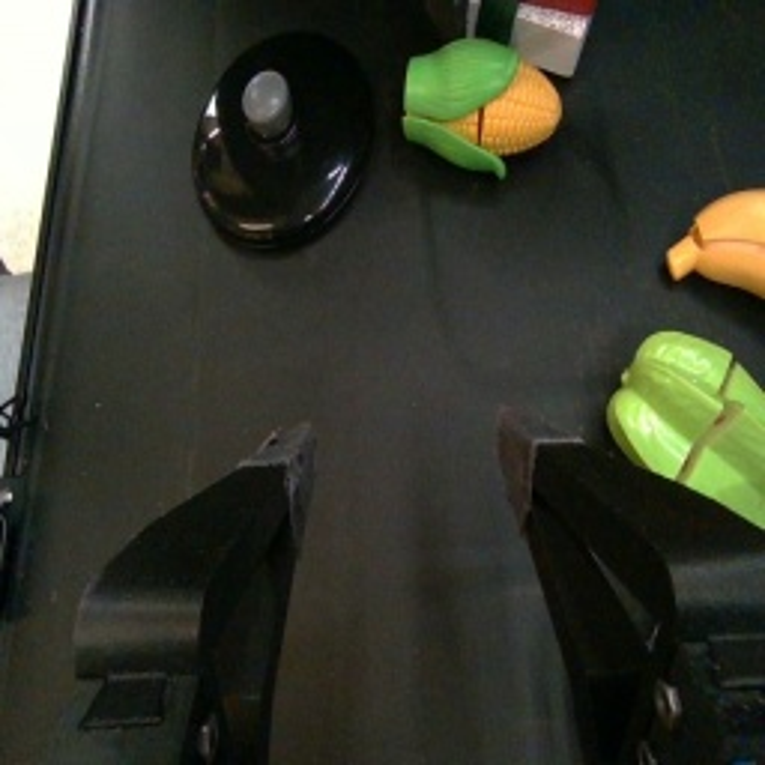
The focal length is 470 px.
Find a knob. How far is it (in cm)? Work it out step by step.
Pixel: (267, 100)
Opposite edges: (243, 104), (291, 104)
Size in pixels = 291 − 243 = 48 px
Physical size ≈ 2.7 cm
Distance from the camera = focal length × physical size ÷ size in pixels = 470 × 2.7 ÷ 48 = 26.4 cm
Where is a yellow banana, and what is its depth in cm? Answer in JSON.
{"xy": [721, 240], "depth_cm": 21.0}
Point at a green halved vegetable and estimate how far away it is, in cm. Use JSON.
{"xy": [694, 428], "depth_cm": 18.0}
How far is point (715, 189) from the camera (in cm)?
23.9
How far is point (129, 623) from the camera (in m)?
0.07
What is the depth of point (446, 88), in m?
0.23
